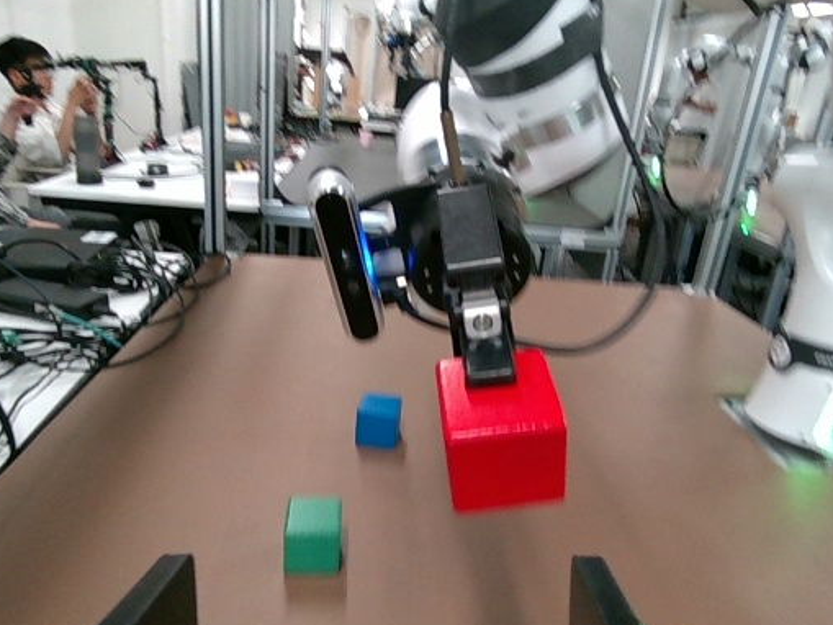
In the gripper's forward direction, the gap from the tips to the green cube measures 397 mm.
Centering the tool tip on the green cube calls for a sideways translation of 95 mm to the left.
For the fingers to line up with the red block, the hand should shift 49 mm to the right.
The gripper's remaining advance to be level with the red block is 156 mm.
